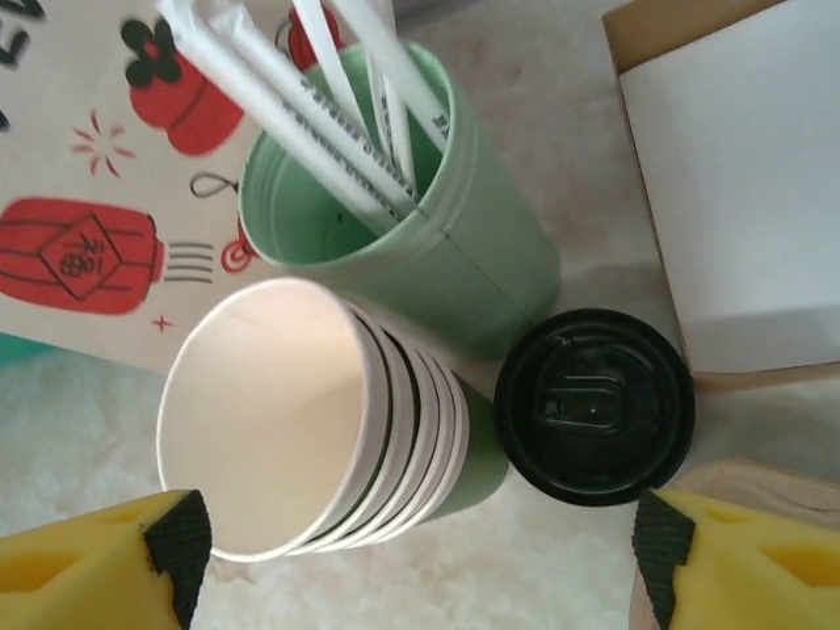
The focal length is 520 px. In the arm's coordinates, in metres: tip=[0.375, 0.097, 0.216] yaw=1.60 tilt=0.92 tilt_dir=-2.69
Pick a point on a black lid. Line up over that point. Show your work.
Black lid: pixel (593, 403)
Going straight down, the gripper lands at: (613, 514)
Offset right in the image ≈ 0.002 m
Offset up in the image ≈ 0.051 m
Image right, in the arm's axes = (cos(yaw), sin(yaw)) = (cos(1.60), sin(1.60)) = (-0.029, 1.000)
Image up, in the arm's axes = (-sin(yaw), cos(yaw)) = (-1.000, -0.029)
Move = offset right × image right + offset up × image up = 0.002 × (-0.029, 1.000) + 0.051 × (-1.000, -0.029) = (-0.051, 0.001) m
Goal = tip + move = (0.375, 0.097) + (-0.051, 0.001) = (0.324, 0.098) m
Distance to move = √((-0.051)² + 0.001²) = 0.051 m
Already lined up (within 0.02 m)? 0.051 ≥ 0.02, so no
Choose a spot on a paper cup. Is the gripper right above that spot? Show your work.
Paper cup: pixel (272, 420)
Going straight down, the gripper lands at: (613, 514)
Offset right in the image ≈ -0.098 m
Offset up in the image ≈ 0.035 m
Image right, in the arm's axes = (cos(yaw), sin(yaw)) = (cos(1.60), sin(1.60)) = (-0.029, 1.000)
Image up, in the arm's axes = (-sin(yaw), cos(yaw)) = (-1.000, -0.029)
Move = offset right × image right + offset up × image up = -0.098 × (-0.029, 1.000) + 0.035 × (-1.000, -0.029) = (-0.032, -0.099) m
Goal = tip + move = (0.375, 0.097) + (-0.032, -0.099) = (0.343, -0.002) m
Distance to move = √((-0.032)² + (-0.099)²) = 0.104 m
Lined up (within 0.02 m)? 0.104 ≥ 0.02, so no
